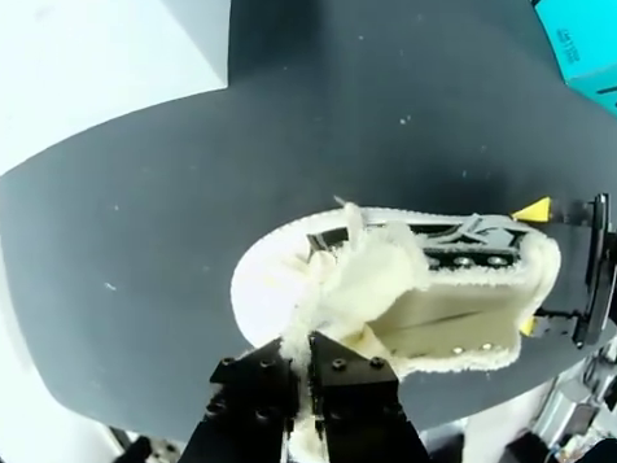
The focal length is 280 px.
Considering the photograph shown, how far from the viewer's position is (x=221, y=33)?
0.179 metres

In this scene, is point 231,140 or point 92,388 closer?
point 231,140

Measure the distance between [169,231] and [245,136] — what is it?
0.317 feet

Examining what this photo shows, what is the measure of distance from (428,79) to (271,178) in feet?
0.510

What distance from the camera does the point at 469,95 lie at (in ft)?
0.621

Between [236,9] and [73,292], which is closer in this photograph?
[236,9]

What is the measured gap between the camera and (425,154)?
0.643 ft

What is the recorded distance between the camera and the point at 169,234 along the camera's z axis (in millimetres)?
202

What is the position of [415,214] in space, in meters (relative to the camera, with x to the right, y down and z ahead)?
(0.078, -0.013, 0.191)

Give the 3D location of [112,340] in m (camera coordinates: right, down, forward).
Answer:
(-0.203, 0.112, 0.214)

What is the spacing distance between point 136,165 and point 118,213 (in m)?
0.046

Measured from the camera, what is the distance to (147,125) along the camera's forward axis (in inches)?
7.50

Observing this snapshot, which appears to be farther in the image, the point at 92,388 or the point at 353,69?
the point at 92,388

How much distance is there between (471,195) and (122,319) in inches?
13.25

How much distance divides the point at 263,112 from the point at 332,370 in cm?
18.0

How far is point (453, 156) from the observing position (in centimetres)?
19.6

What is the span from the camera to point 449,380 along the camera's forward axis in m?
0.218

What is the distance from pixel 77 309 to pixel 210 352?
0.550ft

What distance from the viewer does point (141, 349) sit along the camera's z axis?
21.5 cm

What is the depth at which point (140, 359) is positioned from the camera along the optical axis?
8.51 inches

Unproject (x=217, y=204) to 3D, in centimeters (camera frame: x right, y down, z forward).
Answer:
(-6.9, -2.1, 19.9)
